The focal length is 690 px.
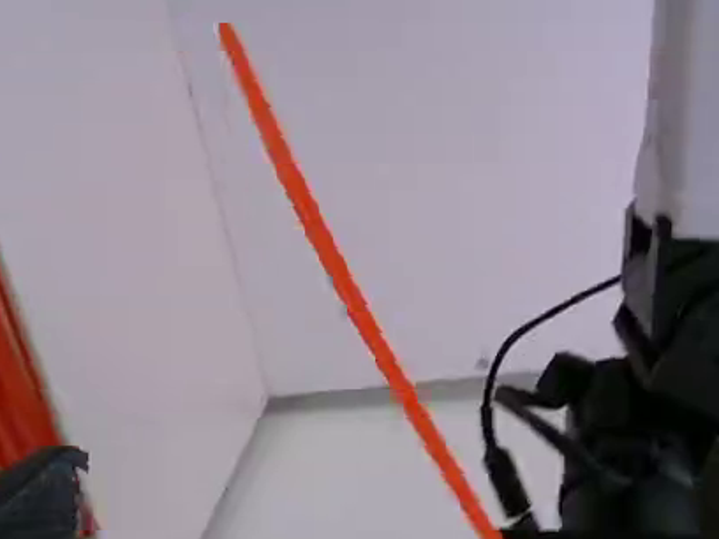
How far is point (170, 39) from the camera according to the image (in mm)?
783

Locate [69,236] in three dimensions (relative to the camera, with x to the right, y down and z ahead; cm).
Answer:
(-23.4, -2.7, 56.7)

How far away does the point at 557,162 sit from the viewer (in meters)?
0.803

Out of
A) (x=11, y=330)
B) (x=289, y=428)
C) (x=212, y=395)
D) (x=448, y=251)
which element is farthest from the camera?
(x=289, y=428)

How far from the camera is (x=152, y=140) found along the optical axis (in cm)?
71.9

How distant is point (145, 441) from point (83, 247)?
19.2 cm

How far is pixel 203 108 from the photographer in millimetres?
830

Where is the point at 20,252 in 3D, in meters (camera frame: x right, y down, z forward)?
(-0.244, -0.013, 0.507)

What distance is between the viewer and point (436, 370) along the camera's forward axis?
935 mm

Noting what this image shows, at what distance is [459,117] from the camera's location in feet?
2.610

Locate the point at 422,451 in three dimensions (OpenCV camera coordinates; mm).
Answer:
(77, 221, 852)

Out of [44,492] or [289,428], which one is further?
[289,428]

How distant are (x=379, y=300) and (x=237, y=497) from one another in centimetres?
29.2

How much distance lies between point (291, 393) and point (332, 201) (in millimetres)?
291

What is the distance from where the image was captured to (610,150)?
2.587ft

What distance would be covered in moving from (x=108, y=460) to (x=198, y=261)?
0.879 ft

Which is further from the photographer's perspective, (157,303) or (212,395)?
(212,395)

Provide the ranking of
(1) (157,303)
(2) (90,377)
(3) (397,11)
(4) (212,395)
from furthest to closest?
(4) (212,395) → (3) (397,11) → (1) (157,303) → (2) (90,377)

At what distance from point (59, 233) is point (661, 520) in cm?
47.5

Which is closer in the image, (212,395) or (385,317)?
(212,395)

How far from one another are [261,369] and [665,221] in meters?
0.754

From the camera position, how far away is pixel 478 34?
29.78 inches

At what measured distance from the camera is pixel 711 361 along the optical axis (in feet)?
0.915
